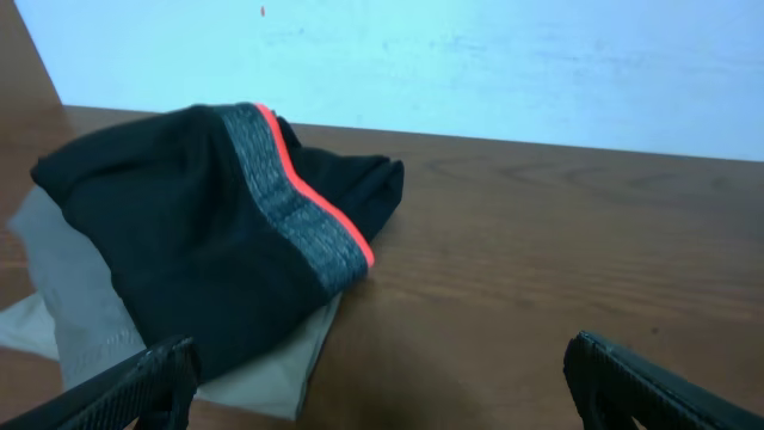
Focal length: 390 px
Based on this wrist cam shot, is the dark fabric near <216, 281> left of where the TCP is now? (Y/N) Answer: Y
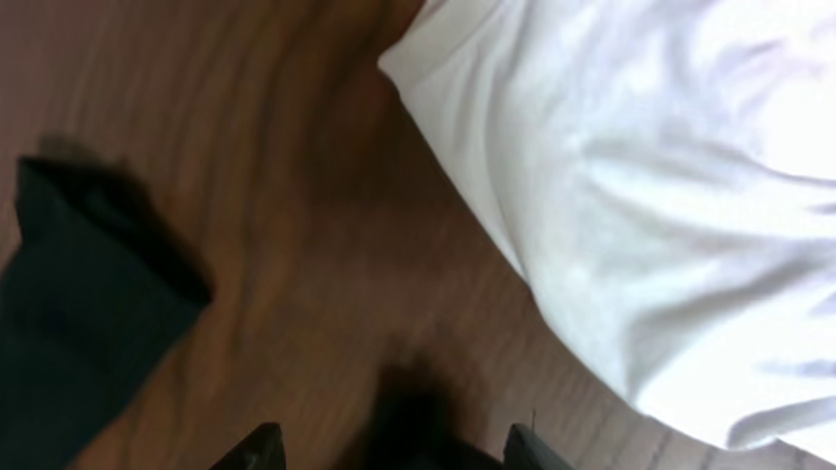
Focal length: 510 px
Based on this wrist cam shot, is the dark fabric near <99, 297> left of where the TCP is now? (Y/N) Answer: Y
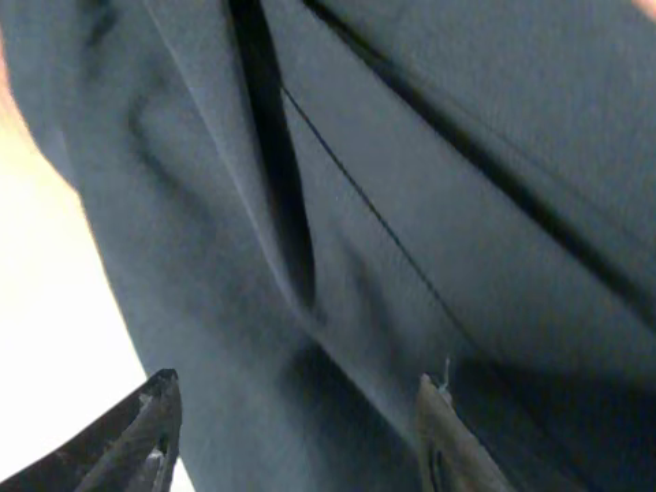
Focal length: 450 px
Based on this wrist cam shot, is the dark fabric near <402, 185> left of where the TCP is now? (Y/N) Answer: N
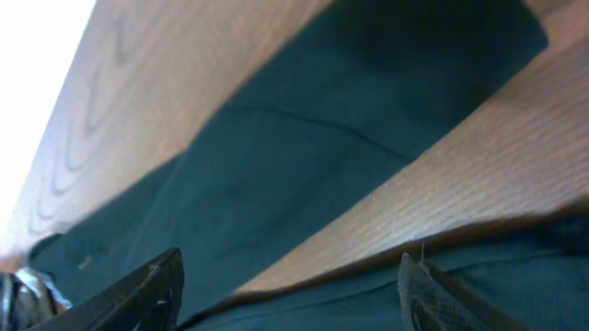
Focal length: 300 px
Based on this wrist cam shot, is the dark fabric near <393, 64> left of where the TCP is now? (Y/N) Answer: N
